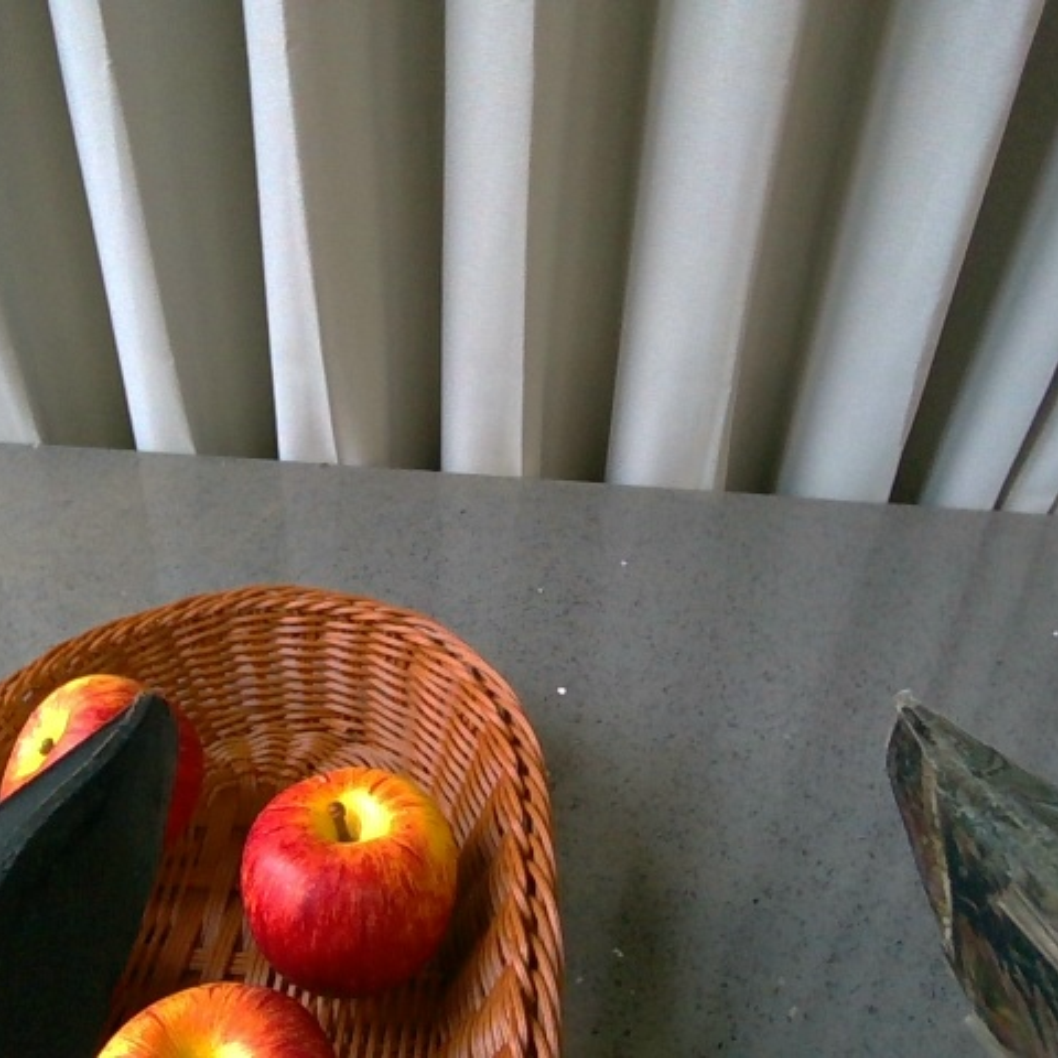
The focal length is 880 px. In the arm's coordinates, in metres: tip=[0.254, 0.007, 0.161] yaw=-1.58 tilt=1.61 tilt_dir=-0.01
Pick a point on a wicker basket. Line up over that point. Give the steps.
Wicker basket: at (499, 750)
Spot straight below the gripper: below the image
Error right in the image ≈ 0.018 m
Error up in the image ≈ 0.183 m
Image right, in the arm's axes = (cos(yaw), sin(yaw)) = (cos(-1.58), sin(-1.58)) = (-0.009, -1.000)
Image up, in the arm's axes = (-sin(yaw), cos(yaw)) = (1.000, -0.009)
Move = error right · image right + error up · image up = 0.018 · (-0.009, -1.000) + 0.183 · (1.000, -0.009) = (0.183, -0.020) m
New position = tip + move = (0.254, 0.007) + (0.183, -0.020) = (0.437, -0.013) m
Length of the move = √(0.183² + (-0.020)²) = 0.184 m
Already lined up (within 0.02 m)? 0.184 ≥ 0.02, so no
